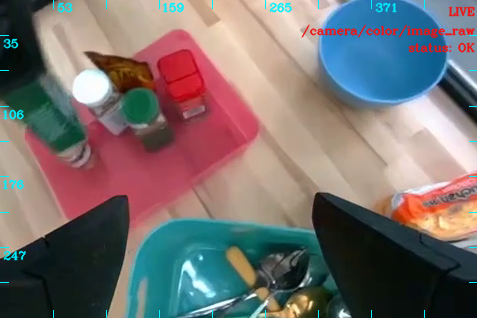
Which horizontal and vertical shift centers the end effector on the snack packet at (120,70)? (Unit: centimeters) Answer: Left: 10.2 centimetres, then up: 1.8 centimetres
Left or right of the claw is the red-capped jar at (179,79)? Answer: Left
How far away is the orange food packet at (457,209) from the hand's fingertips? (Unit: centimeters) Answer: 31.4 centimetres
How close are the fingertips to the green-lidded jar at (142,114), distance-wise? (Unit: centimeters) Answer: 26.6 centimetres
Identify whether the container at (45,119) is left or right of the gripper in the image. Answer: Left
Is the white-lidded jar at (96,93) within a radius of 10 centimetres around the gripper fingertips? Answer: No
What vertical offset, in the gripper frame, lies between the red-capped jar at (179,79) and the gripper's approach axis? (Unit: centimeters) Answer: Up: 0.5 centimetres
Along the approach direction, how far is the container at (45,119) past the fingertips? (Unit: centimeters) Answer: 13.1 centimetres
